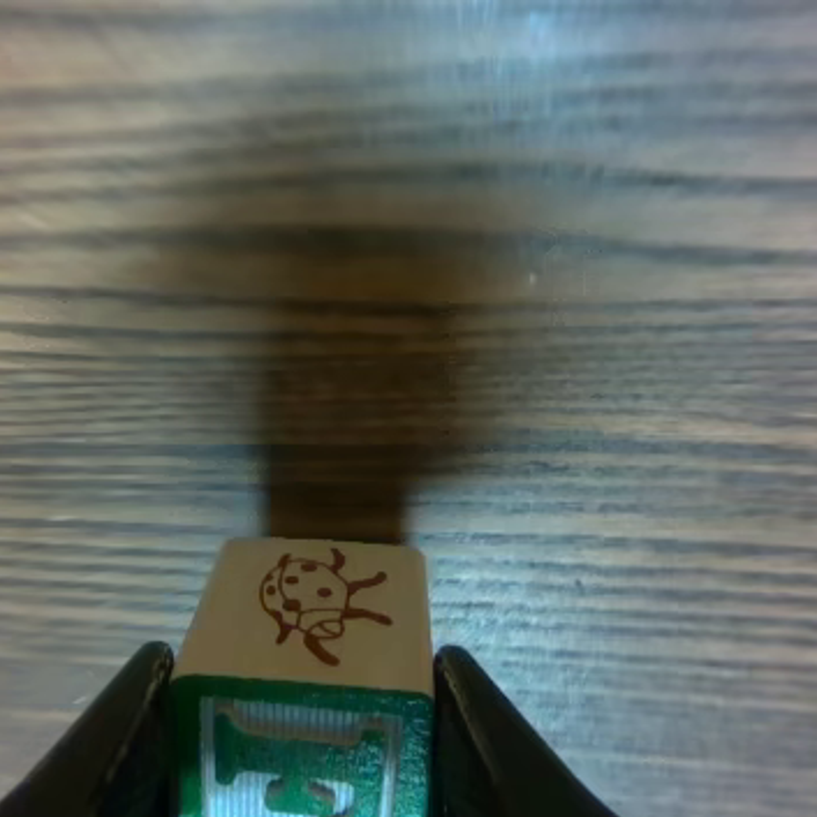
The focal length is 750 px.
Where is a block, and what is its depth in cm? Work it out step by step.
Location: (299, 690)
Edges: (172, 686), (431, 686)
Span in pixels = 431 − 172 = 259 px
Physical span ≈ 2.9 cm
Depth = focal length × physical span / span in pixels = 750 × 2.9 / 259 = 8.4 cm
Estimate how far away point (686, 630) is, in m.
0.122
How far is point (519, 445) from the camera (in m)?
0.117
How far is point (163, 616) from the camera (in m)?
0.135
